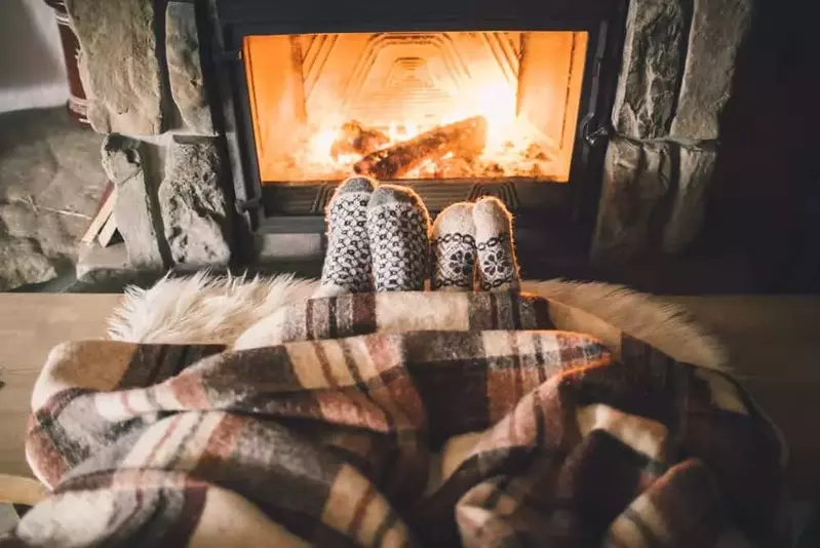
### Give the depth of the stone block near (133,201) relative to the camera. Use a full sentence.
The range from the camera to the stone block near (133,201) is 2.29 meters.

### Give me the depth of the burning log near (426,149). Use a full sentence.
The z-distance from the camera to the burning log near (426,149) is 2.41 meters.

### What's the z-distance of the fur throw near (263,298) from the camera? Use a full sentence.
The distance from the camera to the fur throw near (263,298) is 2.22 meters.

